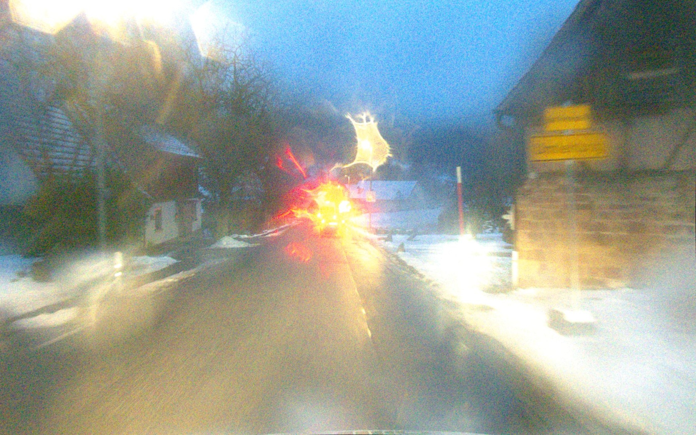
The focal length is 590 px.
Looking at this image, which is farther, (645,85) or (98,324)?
(645,85)

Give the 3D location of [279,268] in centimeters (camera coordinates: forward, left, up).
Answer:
(1691, 214, -151)

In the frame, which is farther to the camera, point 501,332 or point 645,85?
point 645,85

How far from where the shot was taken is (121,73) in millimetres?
14990

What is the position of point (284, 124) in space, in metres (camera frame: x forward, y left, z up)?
(32.23, 3.79, 4.71)

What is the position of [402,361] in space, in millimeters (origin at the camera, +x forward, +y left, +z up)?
(6418, -534, -1542)

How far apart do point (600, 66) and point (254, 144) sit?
20.6 metres

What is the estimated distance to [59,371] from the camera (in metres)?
6.21

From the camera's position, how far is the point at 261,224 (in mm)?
59895

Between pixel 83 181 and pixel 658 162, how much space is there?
13.7 metres

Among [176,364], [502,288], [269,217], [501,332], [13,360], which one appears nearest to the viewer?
[176,364]

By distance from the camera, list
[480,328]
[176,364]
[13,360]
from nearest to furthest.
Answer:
[176,364] → [13,360] → [480,328]

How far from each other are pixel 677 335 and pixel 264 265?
12.8 m

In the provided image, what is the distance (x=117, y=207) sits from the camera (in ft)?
61.1

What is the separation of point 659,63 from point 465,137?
3758 millimetres

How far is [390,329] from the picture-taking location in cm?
818

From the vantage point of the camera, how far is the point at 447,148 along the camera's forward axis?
11394mm

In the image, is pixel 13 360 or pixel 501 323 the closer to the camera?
pixel 13 360

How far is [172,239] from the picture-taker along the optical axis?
3522 centimetres

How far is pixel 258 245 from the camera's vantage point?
1179 inches

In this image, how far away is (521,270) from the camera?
12.8 metres

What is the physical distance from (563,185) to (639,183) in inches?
59.3

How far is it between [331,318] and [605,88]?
7.06m
